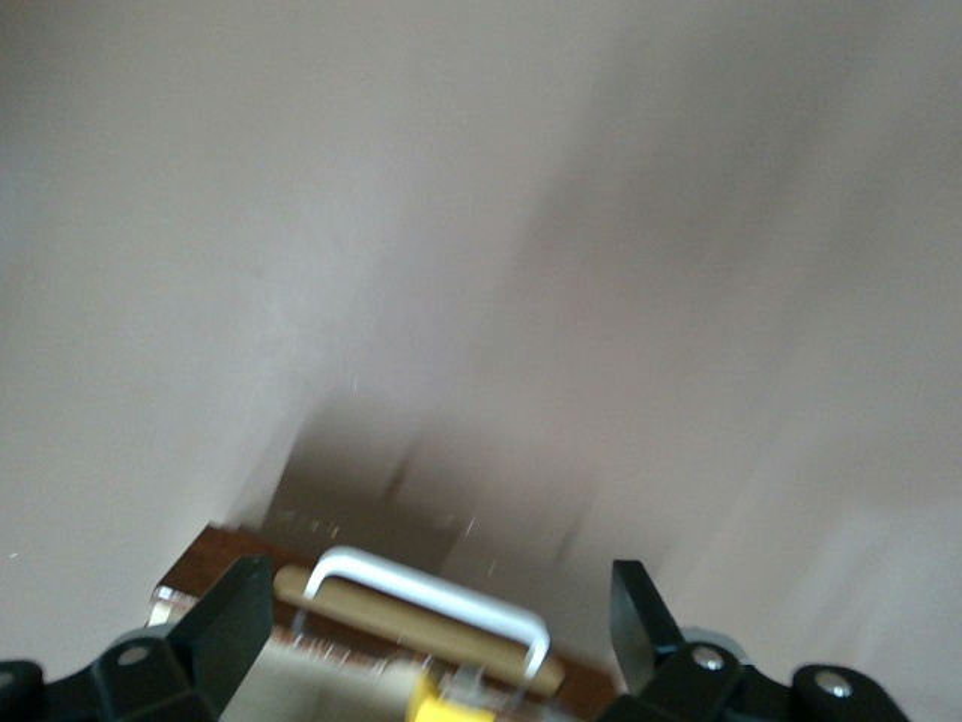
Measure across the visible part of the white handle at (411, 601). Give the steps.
Real span ~ 16.9 cm
Edge pixels: (315, 565), (546, 652)
Span in pixels = sqrt((546 - 315)**2 + (652 - 565)**2) = 247 px
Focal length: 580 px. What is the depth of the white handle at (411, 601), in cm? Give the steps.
Depth = focal length * real span / span in pixels = 580 * 16.9 / 247 = 39.7 cm
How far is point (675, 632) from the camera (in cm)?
11.5
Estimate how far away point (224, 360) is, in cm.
49.0
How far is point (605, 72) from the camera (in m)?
0.440
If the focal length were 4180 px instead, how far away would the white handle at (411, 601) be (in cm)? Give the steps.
Depth = focal length * real span / span in pixels = 4180 * 16.9 / 247 = 286.0 cm
